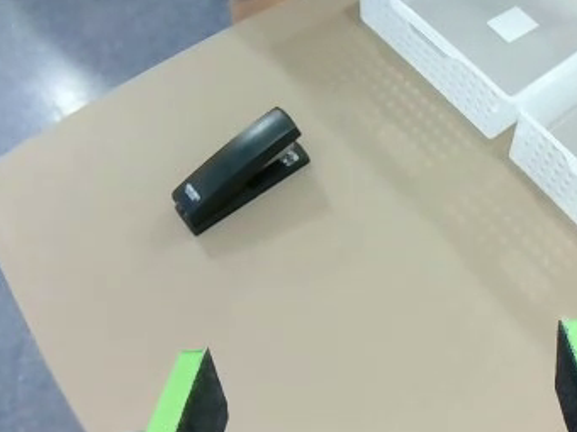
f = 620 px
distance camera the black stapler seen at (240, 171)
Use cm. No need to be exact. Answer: 48 centimetres
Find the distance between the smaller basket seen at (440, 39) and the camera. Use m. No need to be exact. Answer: 0.52 metres
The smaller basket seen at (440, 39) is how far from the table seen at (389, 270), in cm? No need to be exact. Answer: 20 centimetres
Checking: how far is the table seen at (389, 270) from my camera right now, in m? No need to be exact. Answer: 0.49 metres
